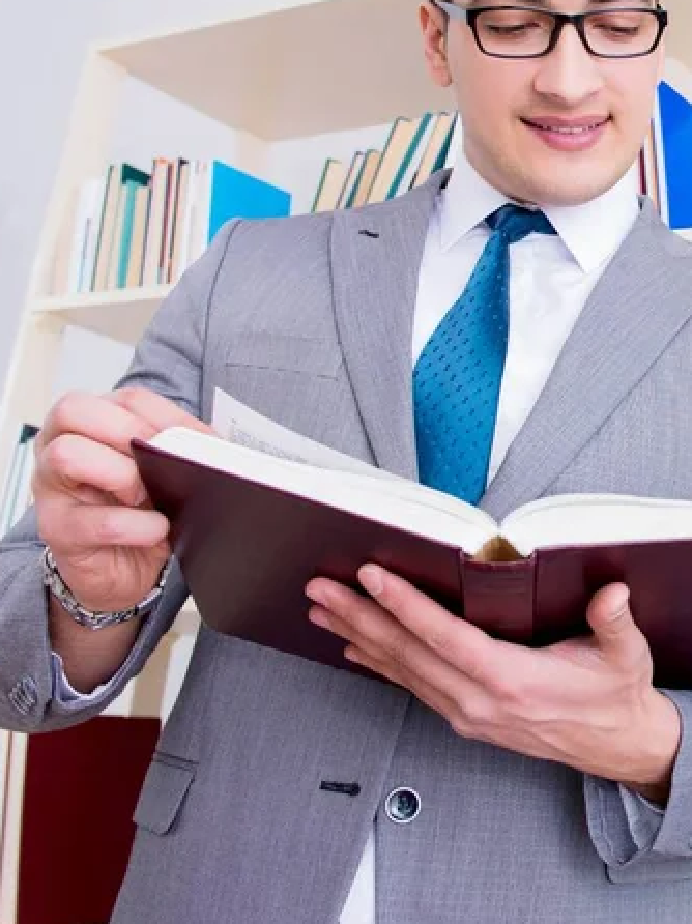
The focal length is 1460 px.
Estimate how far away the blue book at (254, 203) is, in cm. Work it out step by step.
Endpoints: (208, 200), (291, 200)
Actual span ≈ 13.0 cm
Span in the image = 291 - 208 = 83 px
Distance from the camera = focal length * actual span / span in the image = 1460 * 13.0 / 83 = 228.7 cm
